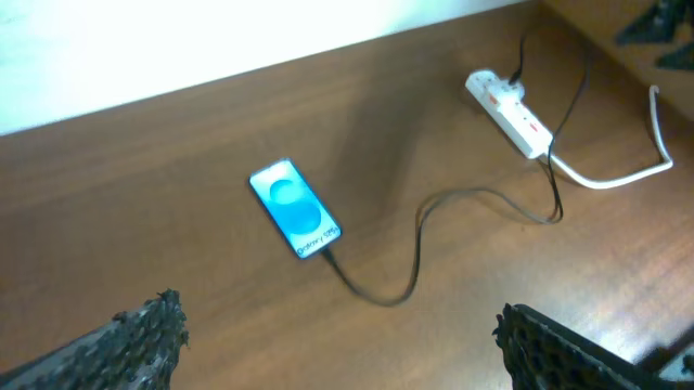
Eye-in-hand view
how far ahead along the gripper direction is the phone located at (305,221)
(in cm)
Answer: 38.4
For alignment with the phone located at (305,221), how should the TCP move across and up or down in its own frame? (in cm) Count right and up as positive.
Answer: [-6.4, -19.3]
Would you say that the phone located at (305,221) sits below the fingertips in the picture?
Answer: no
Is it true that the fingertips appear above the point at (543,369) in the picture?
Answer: yes
